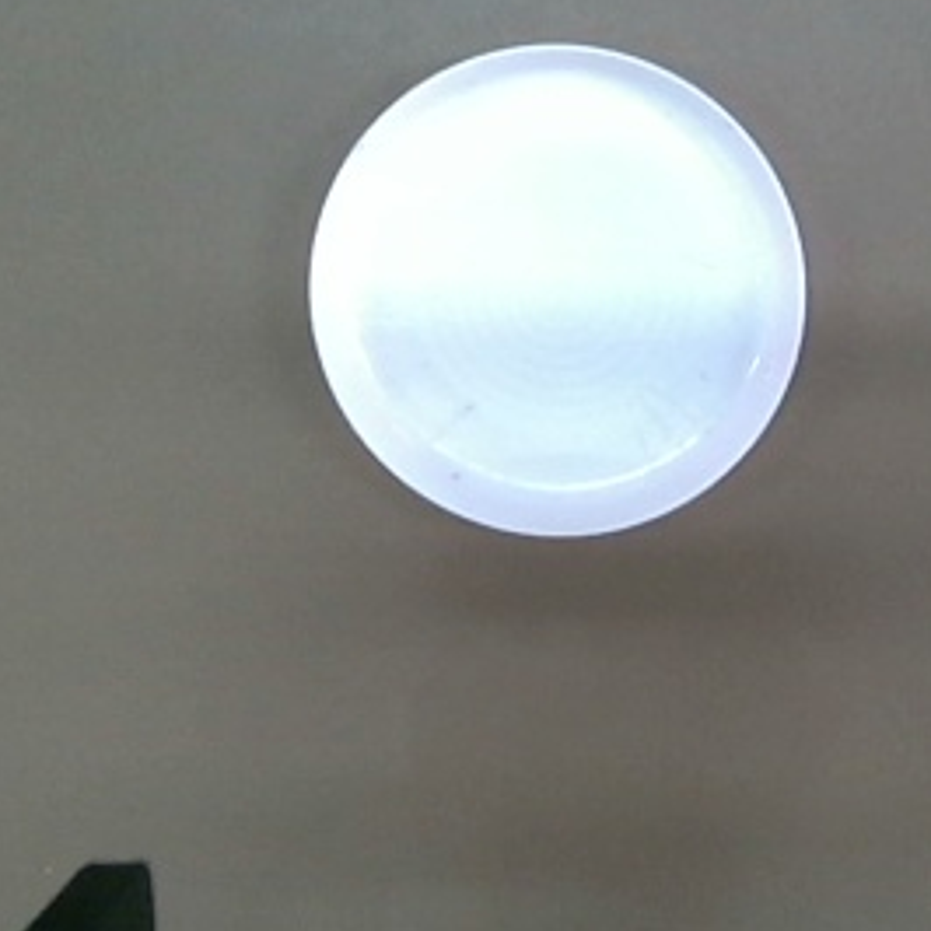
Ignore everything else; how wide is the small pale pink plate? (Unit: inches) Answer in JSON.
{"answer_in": 7.2}
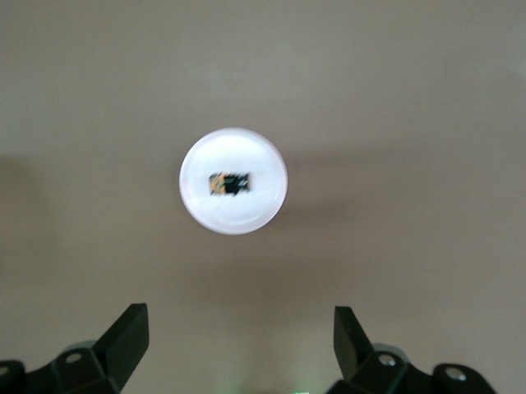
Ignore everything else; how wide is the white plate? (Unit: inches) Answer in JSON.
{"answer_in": 7.2}
